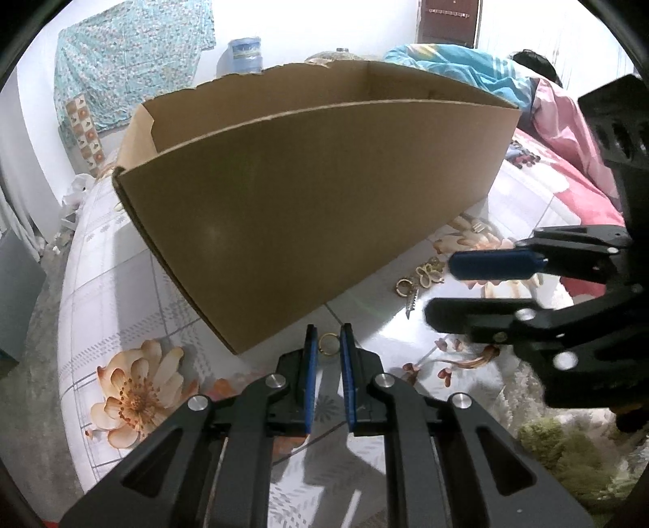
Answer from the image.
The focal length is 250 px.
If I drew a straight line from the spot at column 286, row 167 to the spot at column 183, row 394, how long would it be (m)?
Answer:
0.131 m
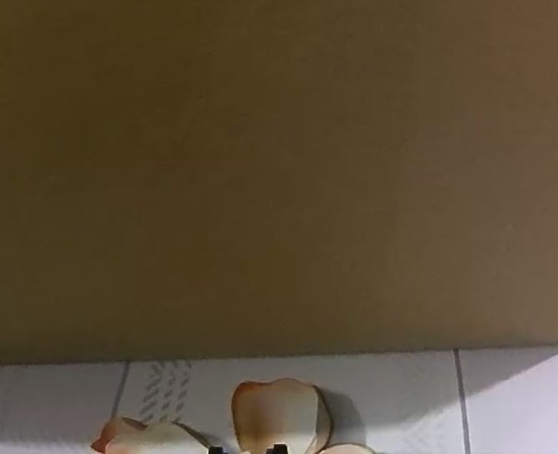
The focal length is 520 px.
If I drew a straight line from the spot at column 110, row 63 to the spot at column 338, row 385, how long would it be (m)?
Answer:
0.104 m
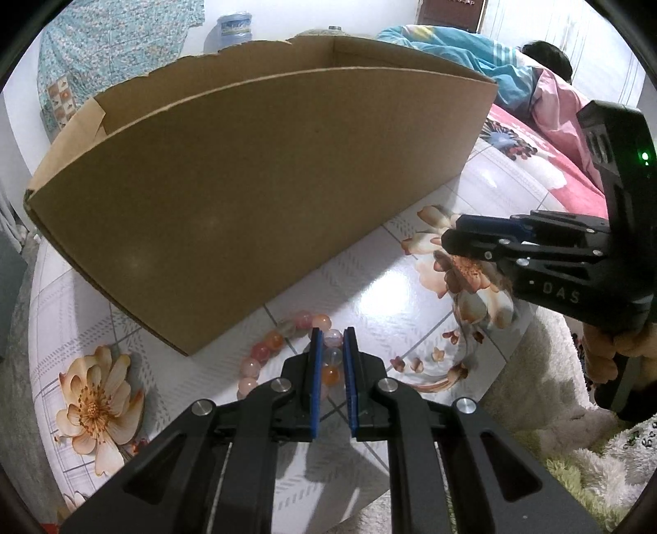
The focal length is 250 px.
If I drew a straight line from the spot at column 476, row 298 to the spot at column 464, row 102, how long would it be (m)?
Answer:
0.133 m
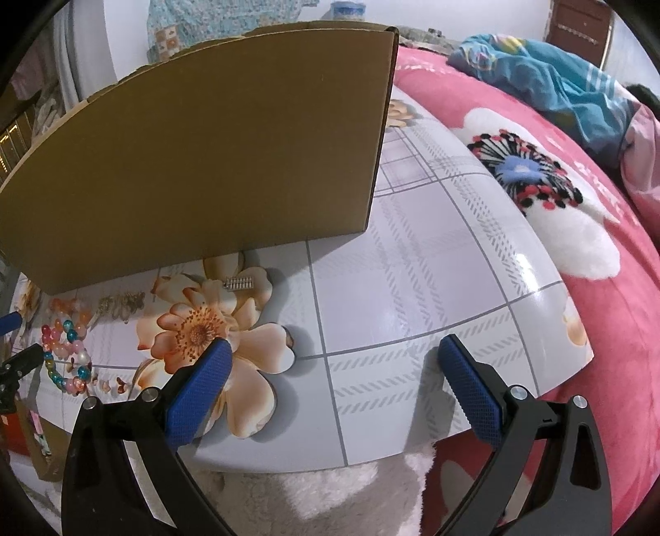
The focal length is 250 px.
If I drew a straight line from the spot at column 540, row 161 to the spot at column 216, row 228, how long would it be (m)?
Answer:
0.270 m
